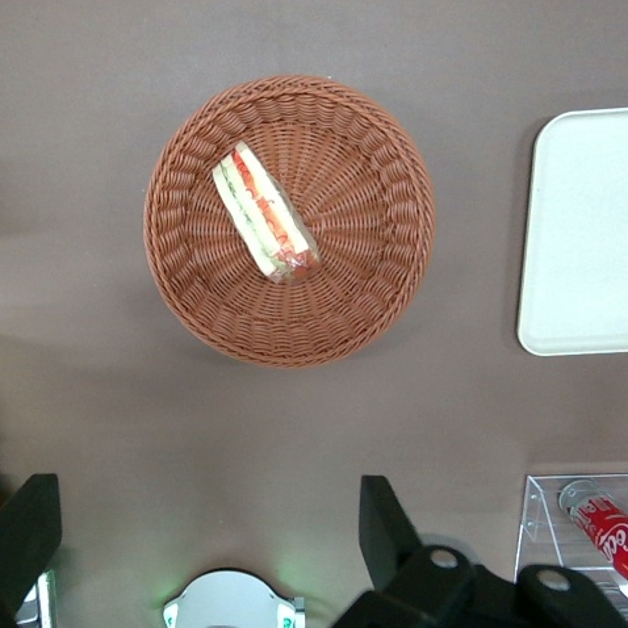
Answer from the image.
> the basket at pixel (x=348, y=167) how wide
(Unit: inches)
11.3 inches
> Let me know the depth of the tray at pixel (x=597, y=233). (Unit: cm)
55.2 centimeters
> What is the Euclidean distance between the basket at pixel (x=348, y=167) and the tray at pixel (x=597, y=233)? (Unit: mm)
284 millimeters
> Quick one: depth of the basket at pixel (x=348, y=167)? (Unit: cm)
53.1 centimeters
